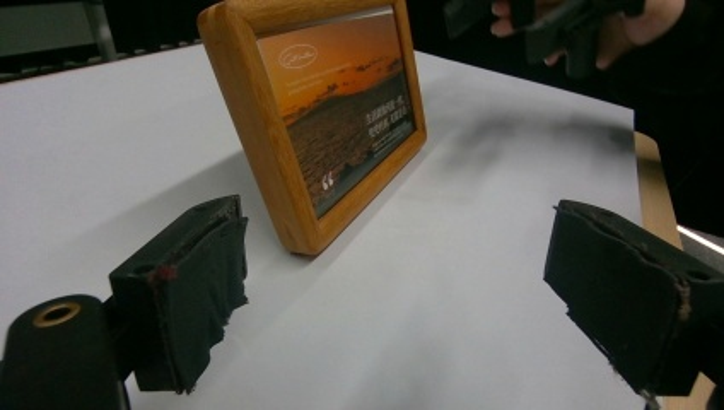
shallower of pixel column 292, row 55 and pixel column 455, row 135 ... pixel column 292, row 55
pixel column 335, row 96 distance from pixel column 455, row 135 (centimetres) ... 17.1
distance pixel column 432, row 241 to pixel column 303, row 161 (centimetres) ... 9.3
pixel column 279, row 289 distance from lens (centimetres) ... 18.2
